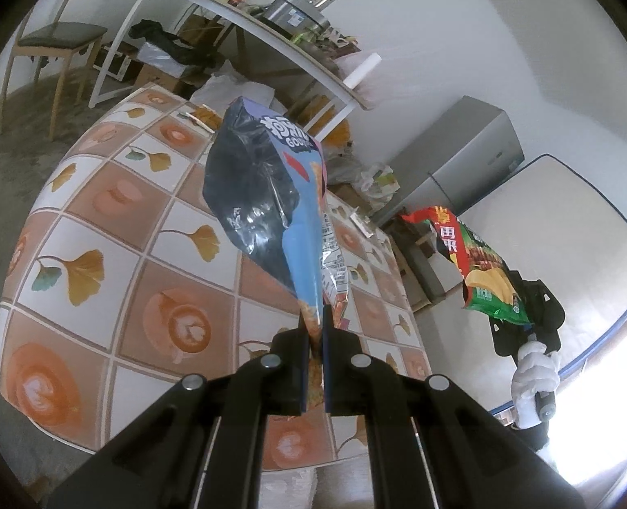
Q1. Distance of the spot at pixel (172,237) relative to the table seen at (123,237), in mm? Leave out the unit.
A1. 54

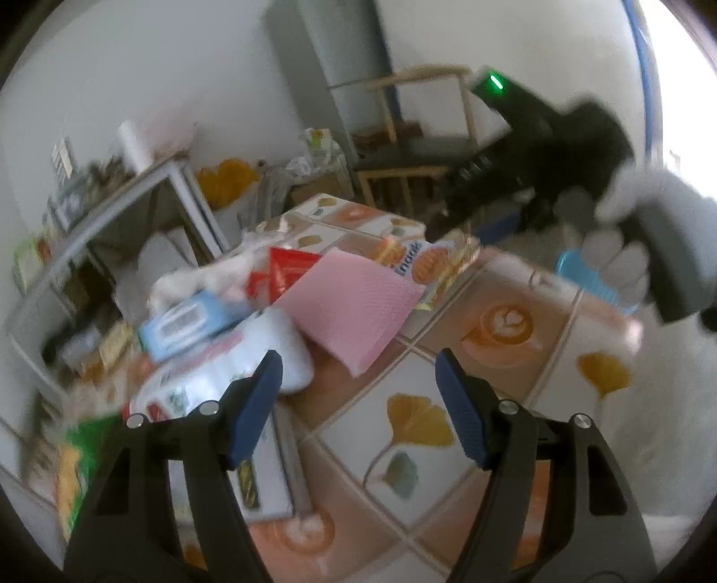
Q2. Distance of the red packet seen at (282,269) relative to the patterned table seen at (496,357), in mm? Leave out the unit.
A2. 210

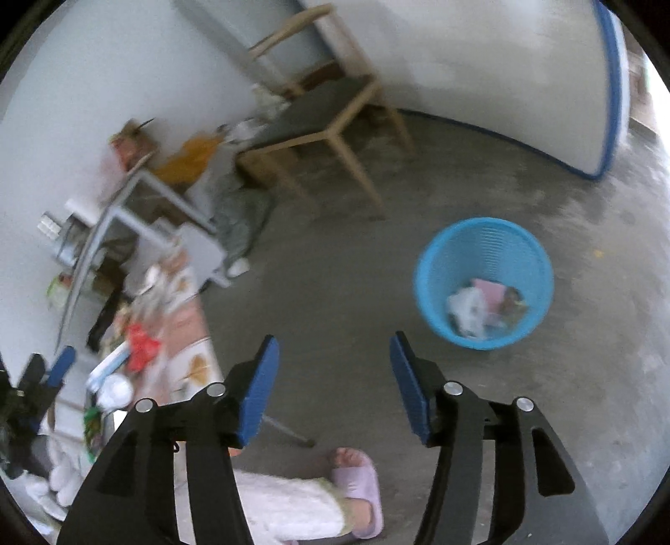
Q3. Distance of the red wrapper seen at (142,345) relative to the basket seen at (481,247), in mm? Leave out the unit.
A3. 699

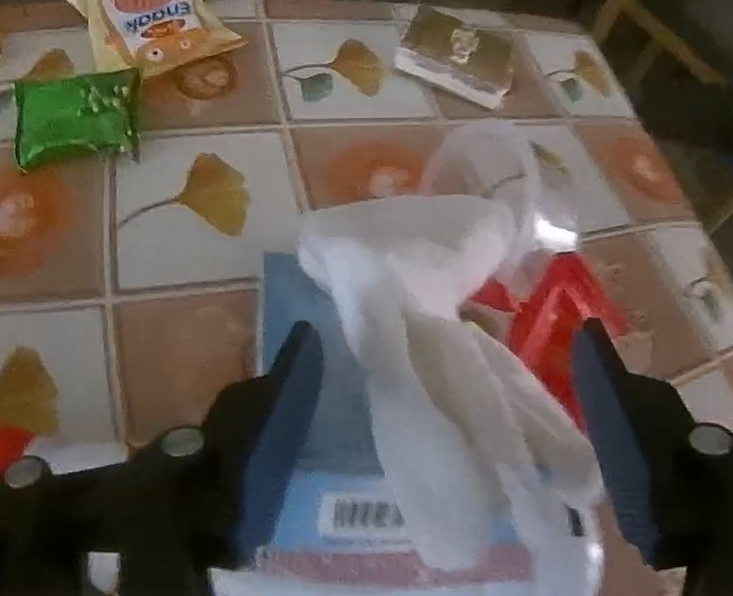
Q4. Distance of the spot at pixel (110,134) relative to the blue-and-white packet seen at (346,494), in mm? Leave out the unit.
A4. 212

